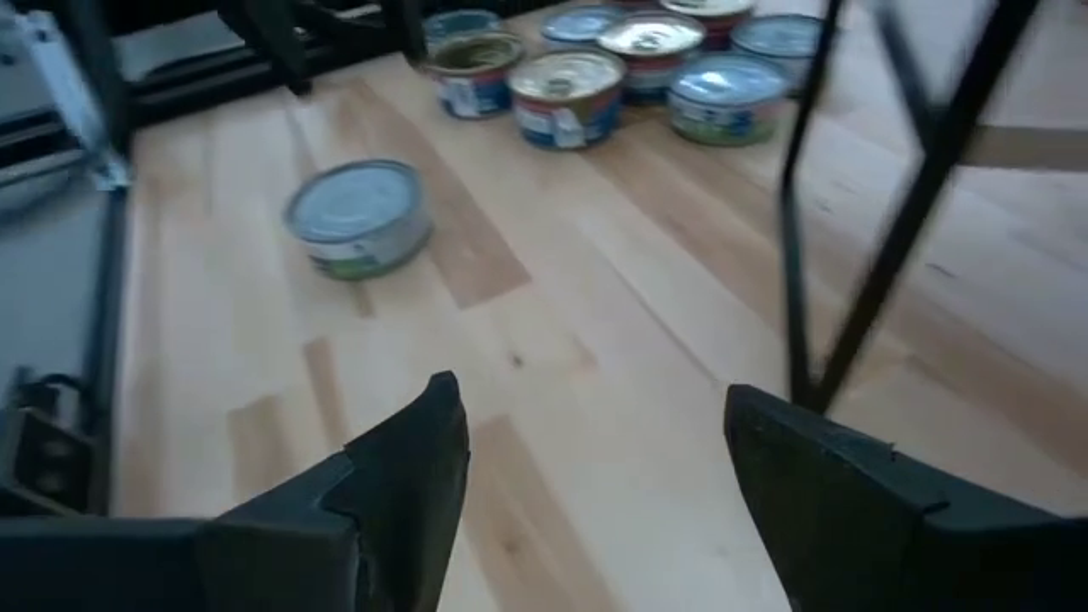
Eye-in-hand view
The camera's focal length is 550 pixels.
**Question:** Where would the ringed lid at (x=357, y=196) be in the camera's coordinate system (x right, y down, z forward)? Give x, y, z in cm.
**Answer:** (-12.3, -7.0, 34.5)

